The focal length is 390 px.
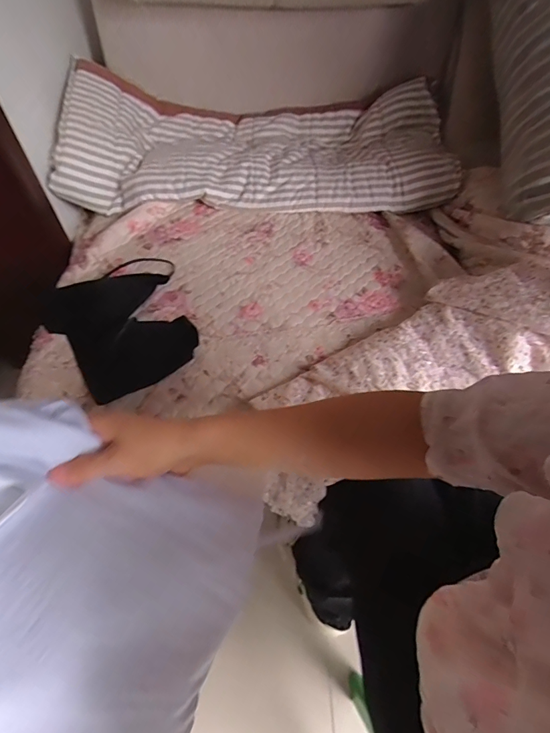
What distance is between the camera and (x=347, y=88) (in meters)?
0.997

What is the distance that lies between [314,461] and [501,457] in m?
0.141

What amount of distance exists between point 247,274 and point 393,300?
0.262 metres

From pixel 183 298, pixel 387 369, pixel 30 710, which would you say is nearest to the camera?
pixel 30 710

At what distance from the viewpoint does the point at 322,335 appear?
64.0 centimetres

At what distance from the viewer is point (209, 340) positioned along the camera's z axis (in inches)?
24.61

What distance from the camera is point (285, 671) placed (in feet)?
2.412

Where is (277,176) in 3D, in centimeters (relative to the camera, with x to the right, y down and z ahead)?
(0.5, -39.5, 82.2)

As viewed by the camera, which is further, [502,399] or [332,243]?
[332,243]

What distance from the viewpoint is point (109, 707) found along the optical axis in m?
0.256

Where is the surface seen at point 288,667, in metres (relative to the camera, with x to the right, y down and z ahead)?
(0.026, 0.563, 0.738)

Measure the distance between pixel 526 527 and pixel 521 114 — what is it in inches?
28.10

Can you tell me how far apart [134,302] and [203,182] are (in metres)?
0.305

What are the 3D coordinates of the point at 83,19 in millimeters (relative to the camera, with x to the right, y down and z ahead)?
(-424, -769, 874)

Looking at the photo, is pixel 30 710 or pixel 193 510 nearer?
pixel 30 710

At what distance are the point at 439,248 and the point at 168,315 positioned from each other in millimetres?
508

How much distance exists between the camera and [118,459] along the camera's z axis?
1.072 ft

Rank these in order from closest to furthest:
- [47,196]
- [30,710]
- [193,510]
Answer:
[30,710]
[193,510]
[47,196]

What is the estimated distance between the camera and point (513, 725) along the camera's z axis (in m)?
0.166

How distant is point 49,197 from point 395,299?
67.5 cm

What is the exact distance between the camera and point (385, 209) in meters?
0.828

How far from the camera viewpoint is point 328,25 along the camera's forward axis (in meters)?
0.884
